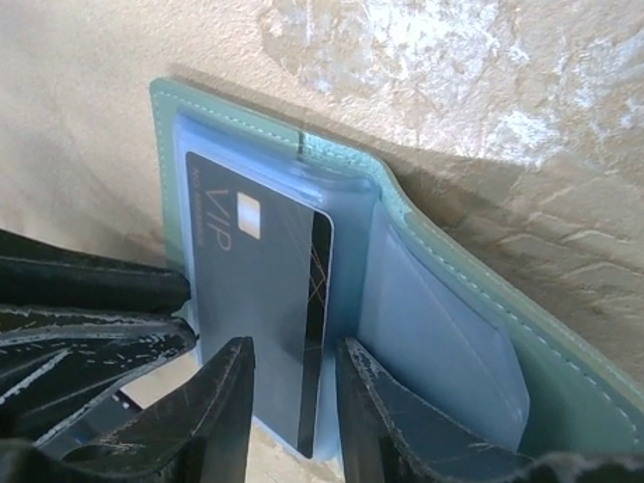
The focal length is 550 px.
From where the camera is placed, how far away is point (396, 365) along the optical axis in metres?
0.136

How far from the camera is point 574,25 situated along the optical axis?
10.0 centimetres

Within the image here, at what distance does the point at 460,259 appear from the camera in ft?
0.388

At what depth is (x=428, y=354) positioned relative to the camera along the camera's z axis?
12.7 cm

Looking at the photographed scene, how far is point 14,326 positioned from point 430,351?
112 millimetres

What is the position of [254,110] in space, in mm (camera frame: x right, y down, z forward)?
(-18, -35, 152)

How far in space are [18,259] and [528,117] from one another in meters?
0.142

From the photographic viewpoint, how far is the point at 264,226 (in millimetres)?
140

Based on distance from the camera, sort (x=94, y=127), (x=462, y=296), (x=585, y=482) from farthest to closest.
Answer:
(x=94, y=127)
(x=462, y=296)
(x=585, y=482)

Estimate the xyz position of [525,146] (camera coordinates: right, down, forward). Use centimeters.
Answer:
(4.0, -1.8, 11.2)

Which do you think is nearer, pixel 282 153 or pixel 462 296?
pixel 462 296

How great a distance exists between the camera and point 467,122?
0.385 ft

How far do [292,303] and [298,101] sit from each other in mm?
52

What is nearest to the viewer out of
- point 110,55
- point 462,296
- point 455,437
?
point 455,437

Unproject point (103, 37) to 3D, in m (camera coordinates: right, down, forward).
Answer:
(-0.072, -0.067, 0.184)

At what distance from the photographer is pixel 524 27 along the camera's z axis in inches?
4.14

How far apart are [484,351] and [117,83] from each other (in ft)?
0.482

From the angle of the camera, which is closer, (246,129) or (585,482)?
(585,482)

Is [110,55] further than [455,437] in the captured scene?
Yes

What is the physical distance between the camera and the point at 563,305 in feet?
0.384

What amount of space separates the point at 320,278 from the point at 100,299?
0.082m

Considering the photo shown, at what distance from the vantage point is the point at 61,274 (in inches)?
6.48
